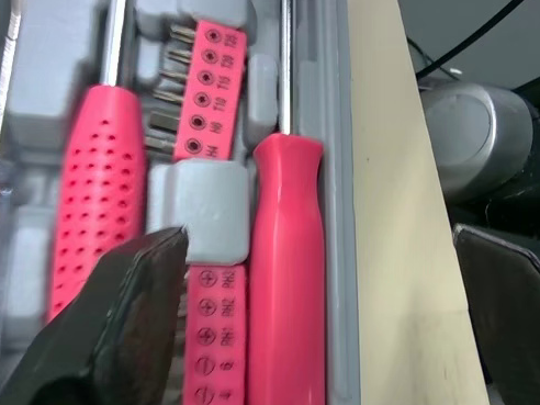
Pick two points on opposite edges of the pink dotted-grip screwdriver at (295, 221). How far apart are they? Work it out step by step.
Actual size ≈ 1.8 cm
Endpoints: (255, 221), (321, 221)
Apparent size = 321 − 255 = 66 px
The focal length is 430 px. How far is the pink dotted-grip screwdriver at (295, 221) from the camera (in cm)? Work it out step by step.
Depth = focal length × actual size ÷ apparent size = 430 × 1.8 ÷ 66 = 11.7 cm
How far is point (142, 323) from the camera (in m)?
0.07
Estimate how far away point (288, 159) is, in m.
0.12
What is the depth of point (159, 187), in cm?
11.7
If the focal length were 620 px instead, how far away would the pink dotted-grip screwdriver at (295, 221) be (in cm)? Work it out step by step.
Depth = focal length × actual size ÷ apparent size = 620 × 1.8 ÷ 66 = 16.9 cm
